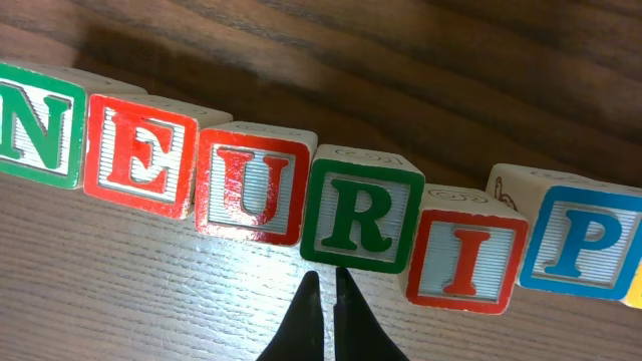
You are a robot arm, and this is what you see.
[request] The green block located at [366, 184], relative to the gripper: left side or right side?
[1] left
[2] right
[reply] [2]
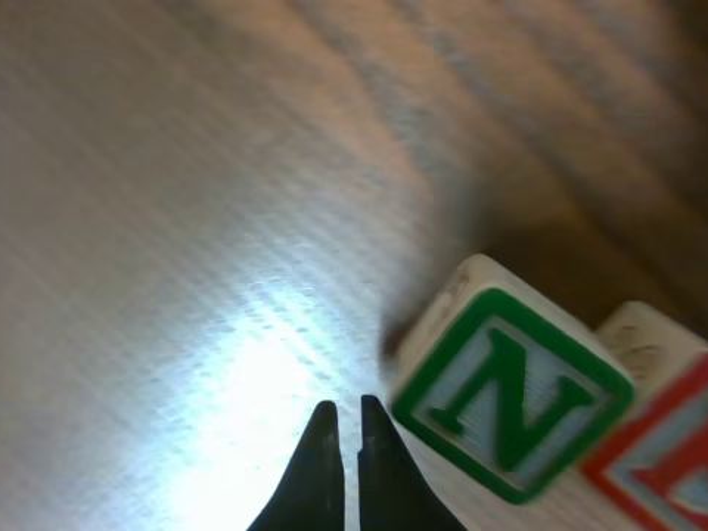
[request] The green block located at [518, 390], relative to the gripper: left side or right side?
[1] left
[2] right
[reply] [2]
